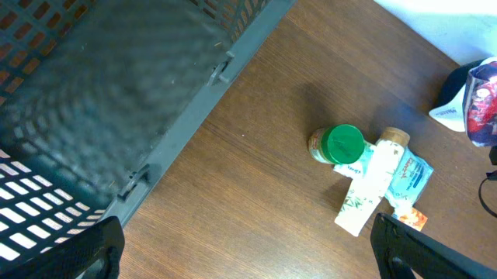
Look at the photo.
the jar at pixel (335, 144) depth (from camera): 0.405m.
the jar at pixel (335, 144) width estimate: 0.060m.
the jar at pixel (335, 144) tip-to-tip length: 0.095m.
